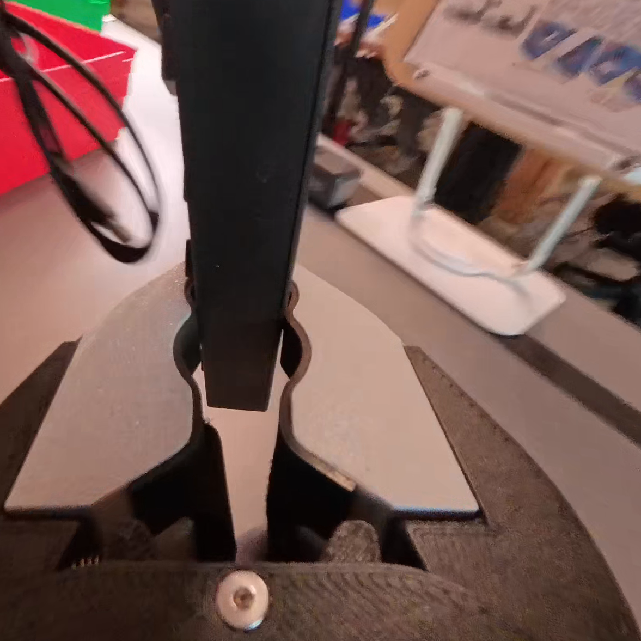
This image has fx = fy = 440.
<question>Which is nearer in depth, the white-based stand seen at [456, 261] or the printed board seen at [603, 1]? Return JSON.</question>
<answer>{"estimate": "printed board"}</answer>
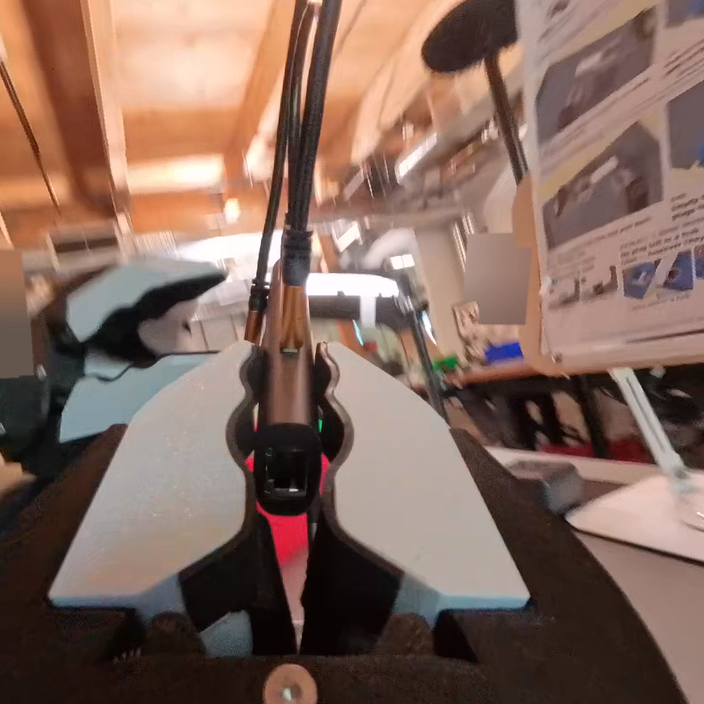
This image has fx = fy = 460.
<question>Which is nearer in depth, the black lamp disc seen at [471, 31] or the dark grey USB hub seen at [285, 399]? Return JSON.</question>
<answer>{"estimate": "dark grey USB hub"}</answer>
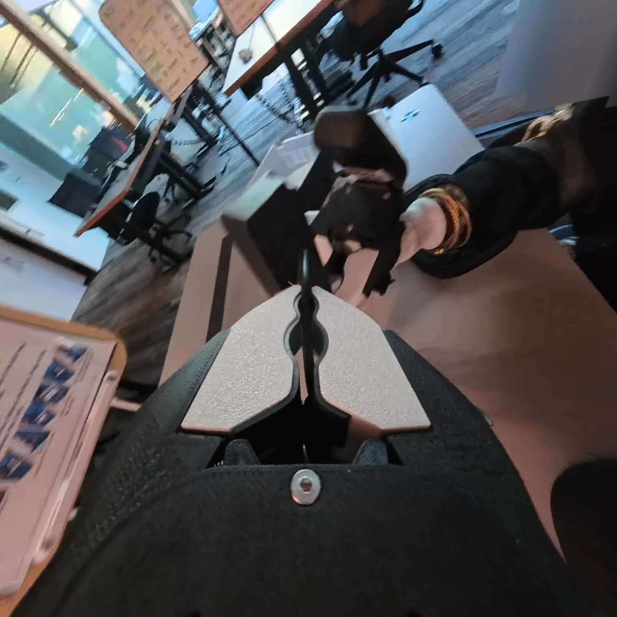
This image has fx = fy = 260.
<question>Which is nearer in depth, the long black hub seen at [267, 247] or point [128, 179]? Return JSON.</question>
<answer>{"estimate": "long black hub seen at [267, 247]"}</answer>
